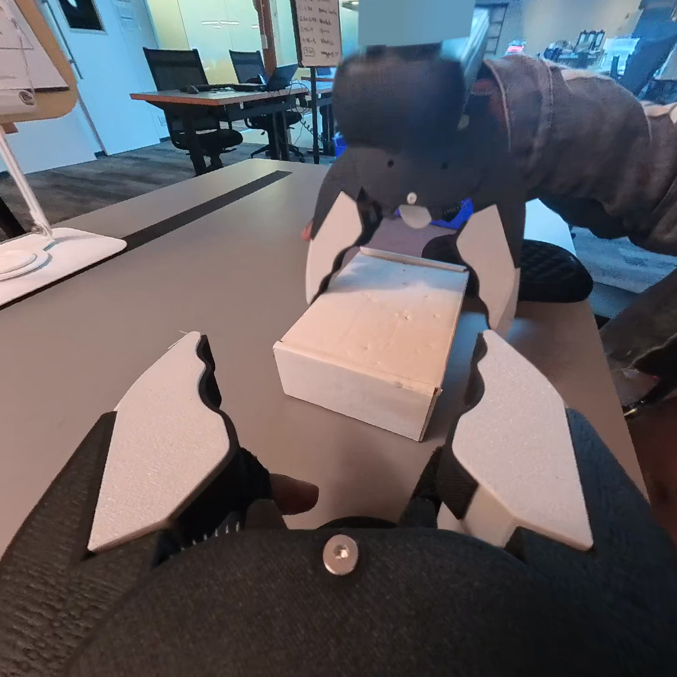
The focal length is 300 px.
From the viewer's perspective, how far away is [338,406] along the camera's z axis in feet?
0.69

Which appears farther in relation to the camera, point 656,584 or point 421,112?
point 421,112

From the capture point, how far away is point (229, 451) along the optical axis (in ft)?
0.23

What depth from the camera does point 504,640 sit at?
3.9 cm

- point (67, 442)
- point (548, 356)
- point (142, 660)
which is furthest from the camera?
point (548, 356)

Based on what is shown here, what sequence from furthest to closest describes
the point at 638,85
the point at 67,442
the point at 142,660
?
1. the point at 638,85
2. the point at 67,442
3. the point at 142,660

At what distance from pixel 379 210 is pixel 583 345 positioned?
22.4 centimetres

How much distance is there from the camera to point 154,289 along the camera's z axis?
349mm

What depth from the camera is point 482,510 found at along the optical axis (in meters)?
0.06

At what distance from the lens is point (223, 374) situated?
9.83 inches

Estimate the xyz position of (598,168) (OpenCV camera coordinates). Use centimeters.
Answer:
(17.9, -11.7, 20.9)

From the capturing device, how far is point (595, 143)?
199 mm

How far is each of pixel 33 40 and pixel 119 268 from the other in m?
0.24

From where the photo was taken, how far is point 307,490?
17.7 centimetres

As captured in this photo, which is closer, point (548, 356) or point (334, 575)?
point (334, 575)

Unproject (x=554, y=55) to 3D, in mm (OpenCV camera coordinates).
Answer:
(3000, -3928, 4271)

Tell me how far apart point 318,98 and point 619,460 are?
3996mm

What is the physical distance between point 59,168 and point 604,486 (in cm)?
532.9

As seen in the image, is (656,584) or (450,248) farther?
(450,248)

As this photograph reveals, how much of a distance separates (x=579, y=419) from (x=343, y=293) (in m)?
0.18

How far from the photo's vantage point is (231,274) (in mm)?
372

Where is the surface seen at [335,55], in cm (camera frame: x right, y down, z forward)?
(-1.8, -132.8, 146.3)

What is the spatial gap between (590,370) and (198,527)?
30.2 centimetres
